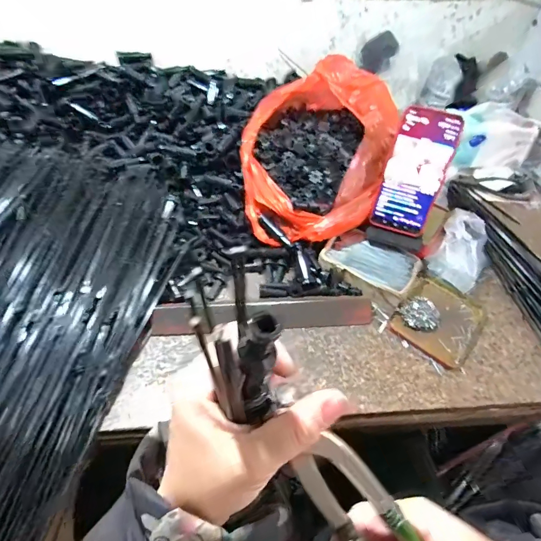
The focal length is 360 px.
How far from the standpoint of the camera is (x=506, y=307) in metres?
0.53

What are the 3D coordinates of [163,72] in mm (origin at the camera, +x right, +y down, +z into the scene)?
(-206, -382, 701)

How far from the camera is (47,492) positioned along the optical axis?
34.6cm

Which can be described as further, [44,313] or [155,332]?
[155,332]

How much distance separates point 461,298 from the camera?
1.725 ft

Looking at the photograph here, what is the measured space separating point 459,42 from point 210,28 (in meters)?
0.52

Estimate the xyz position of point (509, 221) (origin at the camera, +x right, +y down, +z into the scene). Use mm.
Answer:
(440, -91, 668)

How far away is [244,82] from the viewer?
0.71 meters

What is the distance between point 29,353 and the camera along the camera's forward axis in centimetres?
38.9

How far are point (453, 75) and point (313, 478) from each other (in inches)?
29.18

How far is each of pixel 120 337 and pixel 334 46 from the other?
69.7 cm

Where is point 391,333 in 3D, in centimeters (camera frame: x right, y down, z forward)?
(16.3, 8.5, 48.8)

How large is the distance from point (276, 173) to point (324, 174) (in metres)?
0.07

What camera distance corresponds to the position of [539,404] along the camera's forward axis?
1.408 feet

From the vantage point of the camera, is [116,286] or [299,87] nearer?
[116,286]

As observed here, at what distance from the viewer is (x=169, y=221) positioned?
524 millimetres

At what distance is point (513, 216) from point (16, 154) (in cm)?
82.5

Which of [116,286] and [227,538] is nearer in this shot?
[227,538]

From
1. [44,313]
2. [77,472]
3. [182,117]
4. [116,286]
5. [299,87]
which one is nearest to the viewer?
[77,472]

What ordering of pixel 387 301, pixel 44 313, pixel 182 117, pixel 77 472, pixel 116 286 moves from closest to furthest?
pixel 77 472 → pixel 44 313 → pixel 116 286 → pixel 387 301 → pixel 182 117

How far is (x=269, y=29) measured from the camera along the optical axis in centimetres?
76.1

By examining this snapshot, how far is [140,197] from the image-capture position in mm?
532

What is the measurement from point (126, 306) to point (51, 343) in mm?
88
